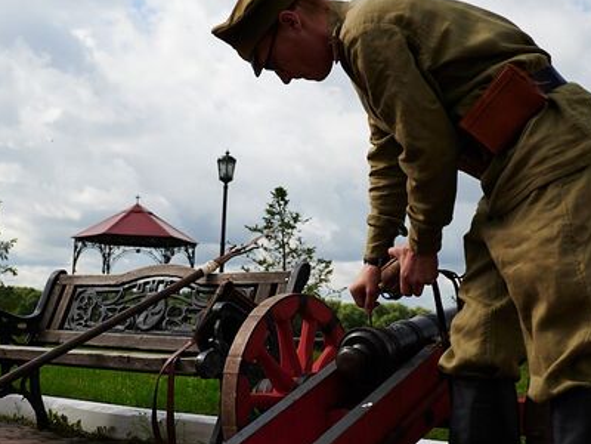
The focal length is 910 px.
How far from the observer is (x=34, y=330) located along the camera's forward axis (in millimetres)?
6413

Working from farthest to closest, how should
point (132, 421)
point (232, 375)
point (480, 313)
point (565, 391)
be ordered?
point (132, 421)
point (232, 375)
point (480, 313)
point (565, 391)

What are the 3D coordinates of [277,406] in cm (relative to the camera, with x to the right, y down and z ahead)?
(-6, 57, 275)

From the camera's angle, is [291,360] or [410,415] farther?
[291,360]

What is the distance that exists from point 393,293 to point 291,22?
872 millimetres

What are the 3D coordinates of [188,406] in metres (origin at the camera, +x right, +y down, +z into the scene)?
(-0.81, 1.39, 6.71)

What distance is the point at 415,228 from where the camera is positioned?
102 inches

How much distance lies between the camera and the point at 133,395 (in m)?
7.37

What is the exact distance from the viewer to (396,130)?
248 cm

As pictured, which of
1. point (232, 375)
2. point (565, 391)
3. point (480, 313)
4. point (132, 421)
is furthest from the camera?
point (132, 421)

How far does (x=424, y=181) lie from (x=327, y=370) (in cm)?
79

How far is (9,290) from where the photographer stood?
23.0m

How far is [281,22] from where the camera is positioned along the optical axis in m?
2.67

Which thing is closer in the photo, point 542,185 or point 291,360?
point 542,185

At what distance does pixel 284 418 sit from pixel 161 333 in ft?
9.55

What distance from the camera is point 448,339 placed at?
9.67 ft

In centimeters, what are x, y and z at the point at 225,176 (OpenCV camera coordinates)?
(-173, -108, 2224)

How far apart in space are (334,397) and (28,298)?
20.3 metres

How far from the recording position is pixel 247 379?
12.2 ft

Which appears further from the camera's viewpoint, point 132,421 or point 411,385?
point 132,421

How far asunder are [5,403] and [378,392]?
15.0 feet

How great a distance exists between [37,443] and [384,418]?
3359 millimetres

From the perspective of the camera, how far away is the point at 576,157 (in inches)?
93.1
